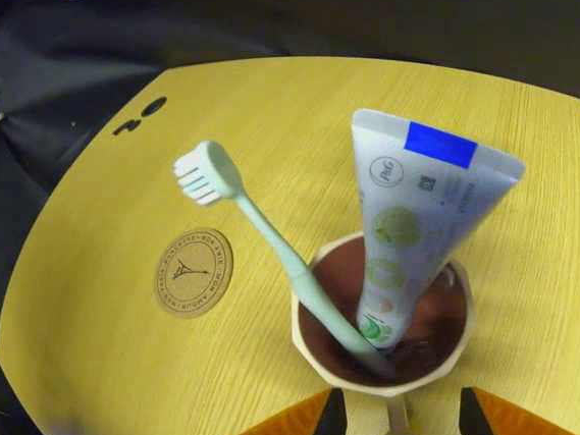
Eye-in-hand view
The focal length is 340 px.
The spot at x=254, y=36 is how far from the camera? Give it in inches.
The depth is 17.0 in.
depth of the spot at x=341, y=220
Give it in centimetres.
Around 25.9 cm.
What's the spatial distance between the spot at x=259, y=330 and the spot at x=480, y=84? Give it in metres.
Around 0.363 m, point to point.
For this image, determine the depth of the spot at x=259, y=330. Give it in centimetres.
The spot at x=259, y=330 sits about 23.1 cm away.
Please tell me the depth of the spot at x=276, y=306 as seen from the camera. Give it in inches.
Roughly 9.3 in.
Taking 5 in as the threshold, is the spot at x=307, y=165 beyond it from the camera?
Yep
